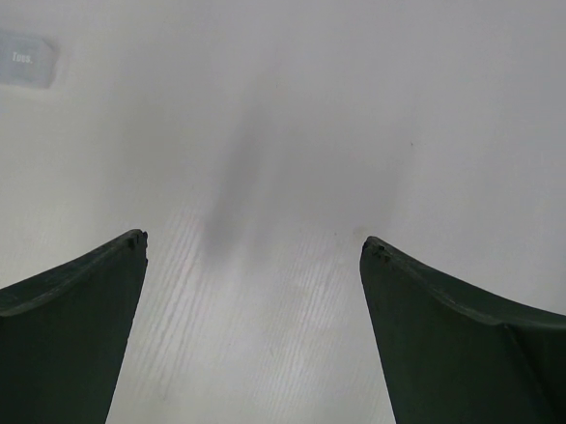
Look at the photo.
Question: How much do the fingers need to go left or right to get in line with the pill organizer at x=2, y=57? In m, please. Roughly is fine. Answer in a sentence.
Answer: Laterally, the pill organizer at x=2, y=57 lies away from the gripper tips by 0.21 m to the left.

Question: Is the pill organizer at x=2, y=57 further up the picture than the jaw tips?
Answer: Yes.

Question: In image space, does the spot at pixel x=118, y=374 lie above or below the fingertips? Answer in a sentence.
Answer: In the camera image, the spot at pixel x=118, y=374 is below the fingertips.

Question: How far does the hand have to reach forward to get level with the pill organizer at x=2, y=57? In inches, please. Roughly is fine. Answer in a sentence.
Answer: The pill organizer at x=2, y=57 lies ahead of the gripper tips, along the gripper axis, by 8 in.

